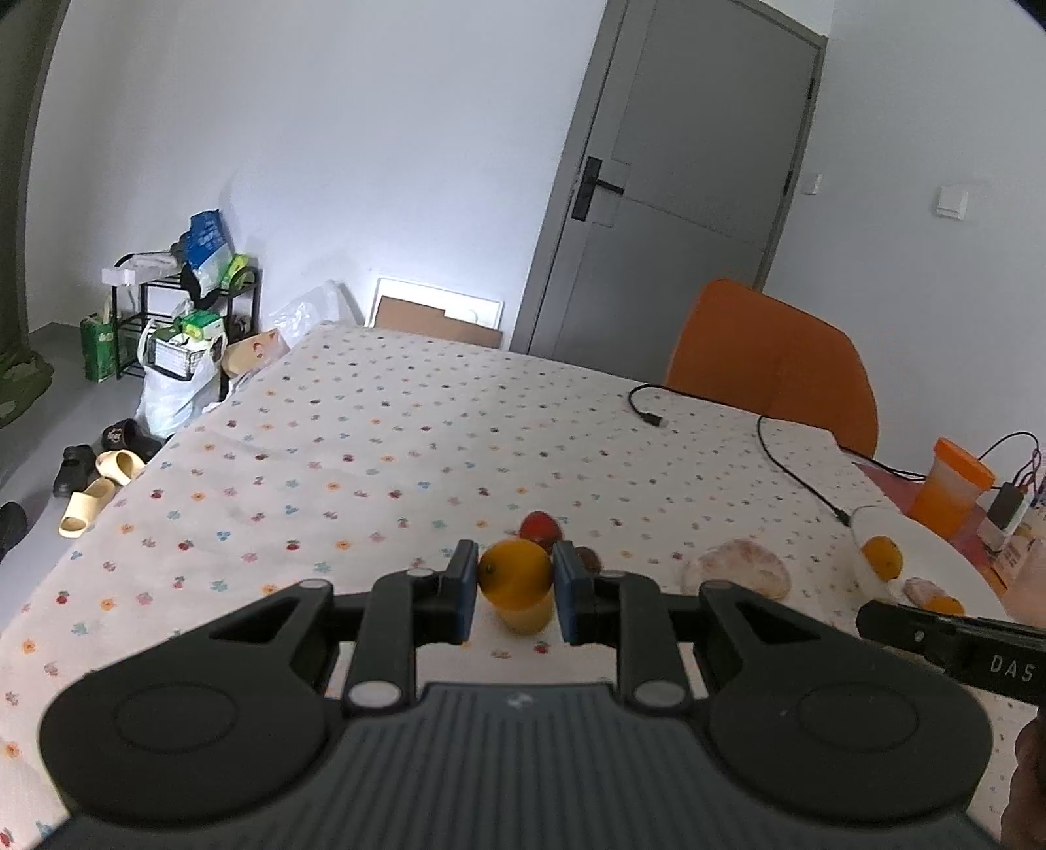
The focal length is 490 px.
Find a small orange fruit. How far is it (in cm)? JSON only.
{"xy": [514, 567], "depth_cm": 13.3}
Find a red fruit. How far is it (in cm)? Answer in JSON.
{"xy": [539, 526], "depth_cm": 25.6}
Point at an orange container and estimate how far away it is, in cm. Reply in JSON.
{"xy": [931, 512], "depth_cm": 43.9}
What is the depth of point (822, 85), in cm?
124.4
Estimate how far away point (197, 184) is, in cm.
138.8
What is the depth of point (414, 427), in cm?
35.3
